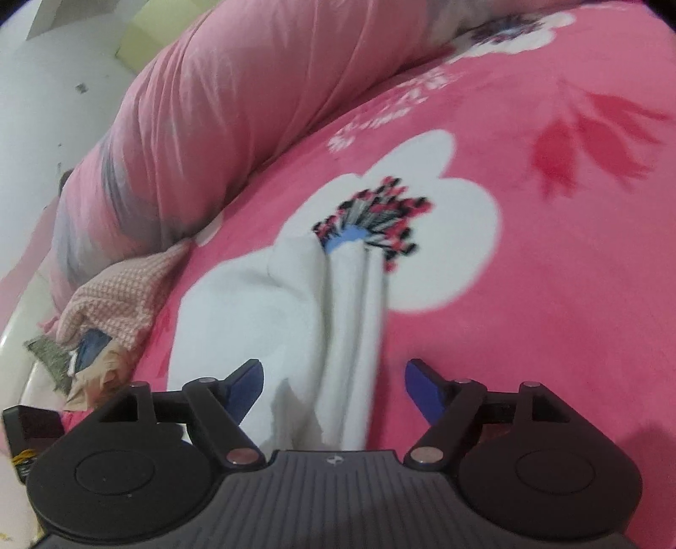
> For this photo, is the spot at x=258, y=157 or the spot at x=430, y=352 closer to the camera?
spot at x=430, y=352
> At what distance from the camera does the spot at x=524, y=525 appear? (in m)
0.034
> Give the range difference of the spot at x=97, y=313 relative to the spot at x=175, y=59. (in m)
0.114
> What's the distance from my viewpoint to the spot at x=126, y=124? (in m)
0.384
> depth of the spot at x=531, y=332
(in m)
0.117
